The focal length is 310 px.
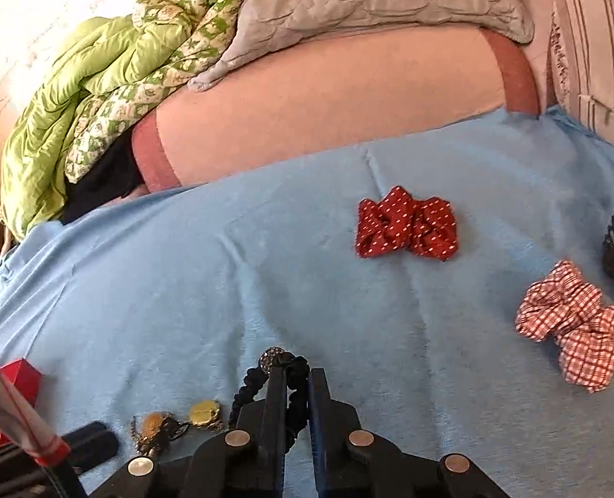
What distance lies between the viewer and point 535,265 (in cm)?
21.2

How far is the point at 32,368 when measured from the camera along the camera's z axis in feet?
0.813

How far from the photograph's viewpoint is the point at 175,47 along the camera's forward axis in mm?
438

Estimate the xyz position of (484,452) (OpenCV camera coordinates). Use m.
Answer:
(0.104, 0.109, 0.127)

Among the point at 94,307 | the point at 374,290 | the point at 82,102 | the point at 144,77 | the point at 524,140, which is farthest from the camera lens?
the point at 82,102

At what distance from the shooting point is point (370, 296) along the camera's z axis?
23.9cm

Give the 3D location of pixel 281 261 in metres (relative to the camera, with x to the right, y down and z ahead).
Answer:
(-0.025, 0.012, 0.298)

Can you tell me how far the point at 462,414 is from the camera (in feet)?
0.491

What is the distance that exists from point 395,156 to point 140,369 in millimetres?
397

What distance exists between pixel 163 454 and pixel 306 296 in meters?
0.170

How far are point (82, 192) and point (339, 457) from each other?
76.2 cm

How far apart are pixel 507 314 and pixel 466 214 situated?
0.402 feet

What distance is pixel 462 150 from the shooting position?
38.2 centimetres

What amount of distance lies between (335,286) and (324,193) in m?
0.152

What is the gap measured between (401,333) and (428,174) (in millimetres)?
227

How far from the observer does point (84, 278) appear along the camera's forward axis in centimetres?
39.6

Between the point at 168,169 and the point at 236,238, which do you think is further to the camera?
the point at 168,169

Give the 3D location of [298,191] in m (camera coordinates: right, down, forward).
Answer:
(-0.010, -0.074, 0.394)

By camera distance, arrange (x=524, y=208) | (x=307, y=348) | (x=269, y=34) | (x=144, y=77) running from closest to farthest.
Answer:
(x=307, y=348), (x=524, y=208), (x=269, y=34), (x=144, y=77)

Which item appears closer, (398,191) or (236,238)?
(398,191)

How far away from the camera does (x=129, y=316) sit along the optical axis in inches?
11.65

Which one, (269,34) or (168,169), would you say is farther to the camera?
(168,169)

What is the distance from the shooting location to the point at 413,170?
1.212 feet
